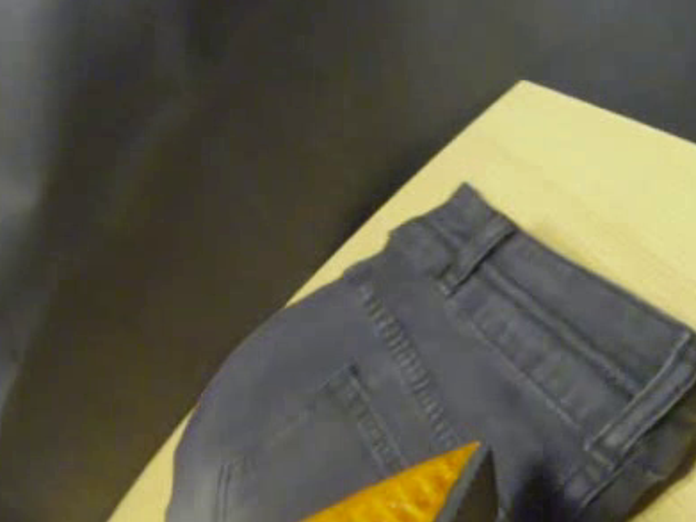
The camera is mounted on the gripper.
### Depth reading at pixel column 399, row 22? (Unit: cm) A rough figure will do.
44 cm from the camera.

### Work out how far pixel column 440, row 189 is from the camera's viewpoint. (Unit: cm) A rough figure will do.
About 43 cm.

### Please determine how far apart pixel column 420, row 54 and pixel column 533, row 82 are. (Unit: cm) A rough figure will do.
Around 11 cm, point to point.

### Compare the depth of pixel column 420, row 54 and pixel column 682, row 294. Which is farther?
Looks like pixel column 420, row 54.

